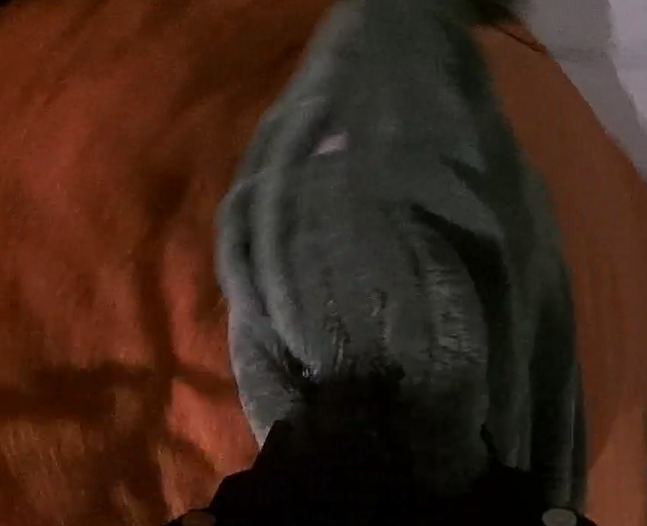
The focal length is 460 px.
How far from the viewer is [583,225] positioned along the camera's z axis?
1.741 feet

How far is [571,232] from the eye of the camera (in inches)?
19.36

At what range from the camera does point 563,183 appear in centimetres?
54.3

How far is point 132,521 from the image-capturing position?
0.467 feet

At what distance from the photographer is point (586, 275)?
0.477 m

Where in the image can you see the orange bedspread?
(6, 272)

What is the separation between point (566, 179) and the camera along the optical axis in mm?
557
